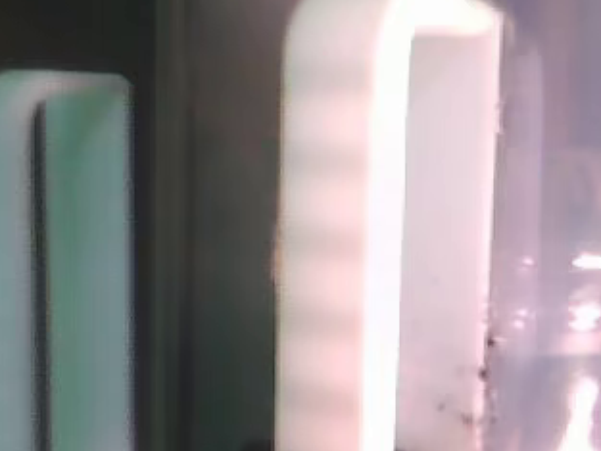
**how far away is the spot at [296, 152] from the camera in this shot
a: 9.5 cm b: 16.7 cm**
a

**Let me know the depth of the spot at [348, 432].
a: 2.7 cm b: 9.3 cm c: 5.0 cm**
b

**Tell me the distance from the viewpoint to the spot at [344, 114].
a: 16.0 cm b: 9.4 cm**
b

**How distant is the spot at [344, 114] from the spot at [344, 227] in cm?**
1.1 cm.

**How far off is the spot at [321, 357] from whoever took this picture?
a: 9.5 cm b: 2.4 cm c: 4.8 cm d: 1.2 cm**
a

